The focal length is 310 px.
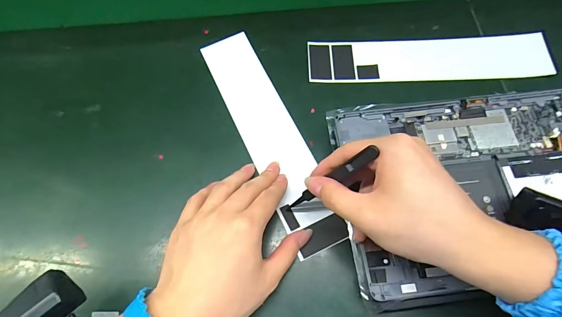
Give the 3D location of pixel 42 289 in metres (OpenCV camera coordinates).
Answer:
(-0.165, 0.091, 0.216)

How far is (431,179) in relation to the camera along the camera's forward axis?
0.196m

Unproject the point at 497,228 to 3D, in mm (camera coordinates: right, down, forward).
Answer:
(137, 44, 198)

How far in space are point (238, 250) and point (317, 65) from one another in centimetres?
23.0

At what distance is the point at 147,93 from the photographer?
0.351 m

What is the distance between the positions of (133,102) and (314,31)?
22.4cm

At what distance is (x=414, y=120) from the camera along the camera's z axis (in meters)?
0.301

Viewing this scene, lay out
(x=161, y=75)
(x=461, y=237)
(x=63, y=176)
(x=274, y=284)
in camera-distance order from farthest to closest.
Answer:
(x=161, y=75) → (x=63, y=176) → (x=274, y=284) → (x=461, y=237)

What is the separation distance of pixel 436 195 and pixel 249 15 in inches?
12.04

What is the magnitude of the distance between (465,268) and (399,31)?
29.1 cm

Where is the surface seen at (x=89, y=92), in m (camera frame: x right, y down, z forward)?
(-0.216, -0.074, 0.350)

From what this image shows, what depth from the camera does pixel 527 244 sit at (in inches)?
7.53

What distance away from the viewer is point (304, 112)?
1.102 feet

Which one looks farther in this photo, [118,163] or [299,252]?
[118,163]

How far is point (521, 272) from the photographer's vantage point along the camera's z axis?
182 millimetres

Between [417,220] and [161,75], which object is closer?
[417,220]

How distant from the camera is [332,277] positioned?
272mm

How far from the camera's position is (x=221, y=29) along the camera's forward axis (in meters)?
0.383

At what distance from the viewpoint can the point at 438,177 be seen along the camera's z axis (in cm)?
19.9

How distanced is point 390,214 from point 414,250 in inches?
1.04

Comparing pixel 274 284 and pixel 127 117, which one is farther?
pixel 127 117

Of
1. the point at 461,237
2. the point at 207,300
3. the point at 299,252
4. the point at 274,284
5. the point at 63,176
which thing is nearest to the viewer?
the point at 461,237

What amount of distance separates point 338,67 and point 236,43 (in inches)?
4.96
